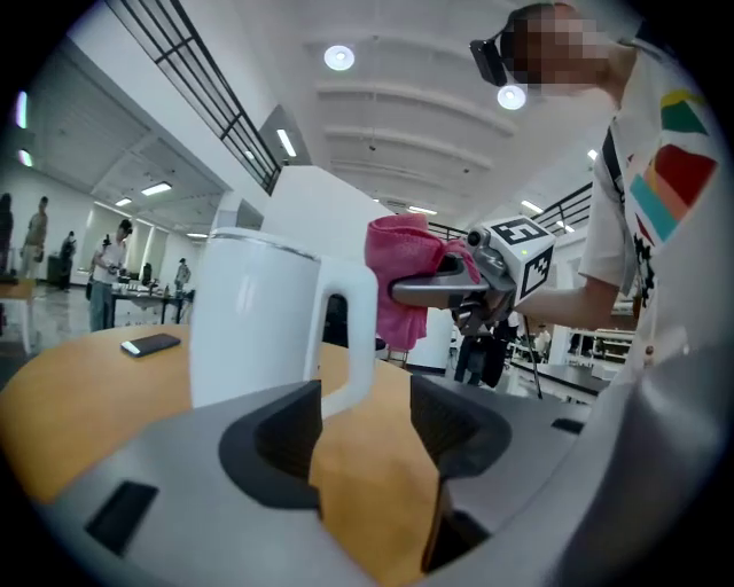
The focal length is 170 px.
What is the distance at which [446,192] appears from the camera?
6365 mm

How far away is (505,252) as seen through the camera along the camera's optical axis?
16.0cm

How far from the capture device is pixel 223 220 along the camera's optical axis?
173.0 cm

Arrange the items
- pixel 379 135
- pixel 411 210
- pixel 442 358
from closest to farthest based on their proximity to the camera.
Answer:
pixel 442 358
pixel 379 135
pixel 411 210

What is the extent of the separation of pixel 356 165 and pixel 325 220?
4594mm

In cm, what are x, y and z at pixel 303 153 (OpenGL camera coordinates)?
(-187.7, 430.5, -424.3)

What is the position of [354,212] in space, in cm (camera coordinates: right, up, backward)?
(-19.7, 158.7, -317.6)

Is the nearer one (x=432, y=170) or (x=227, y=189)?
(x=227, y=189)

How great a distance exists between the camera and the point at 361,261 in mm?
3129

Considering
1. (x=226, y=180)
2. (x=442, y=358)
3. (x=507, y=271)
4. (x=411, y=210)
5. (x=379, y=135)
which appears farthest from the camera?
(x=411, y=210)

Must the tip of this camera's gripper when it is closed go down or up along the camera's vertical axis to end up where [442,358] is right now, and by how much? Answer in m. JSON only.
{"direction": "down", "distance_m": 1.199}

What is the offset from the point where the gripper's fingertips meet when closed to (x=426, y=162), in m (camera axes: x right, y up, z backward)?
(2.186, 4.817, -5.050)

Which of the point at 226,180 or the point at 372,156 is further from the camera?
the point at 372,156

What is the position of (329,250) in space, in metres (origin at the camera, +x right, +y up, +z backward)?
(-0.658, 0.814, -3.133)

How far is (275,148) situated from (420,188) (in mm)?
5794

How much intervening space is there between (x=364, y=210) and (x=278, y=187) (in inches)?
78.41

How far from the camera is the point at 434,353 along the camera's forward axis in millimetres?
3101

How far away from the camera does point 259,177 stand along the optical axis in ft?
9.53

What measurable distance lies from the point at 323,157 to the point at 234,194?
431.4 cm

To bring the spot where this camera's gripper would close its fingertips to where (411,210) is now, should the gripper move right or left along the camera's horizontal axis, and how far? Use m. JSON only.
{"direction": "right", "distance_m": 2.203}

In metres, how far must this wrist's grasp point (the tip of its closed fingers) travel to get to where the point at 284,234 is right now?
3.63

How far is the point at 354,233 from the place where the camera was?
3.15 m

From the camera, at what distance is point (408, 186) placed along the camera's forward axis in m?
6.67

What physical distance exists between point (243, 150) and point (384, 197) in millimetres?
6413

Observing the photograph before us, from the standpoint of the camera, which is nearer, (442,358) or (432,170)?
(442,358)

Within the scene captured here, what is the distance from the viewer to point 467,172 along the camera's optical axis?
4.97m

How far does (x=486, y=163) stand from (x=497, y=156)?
1.383ft
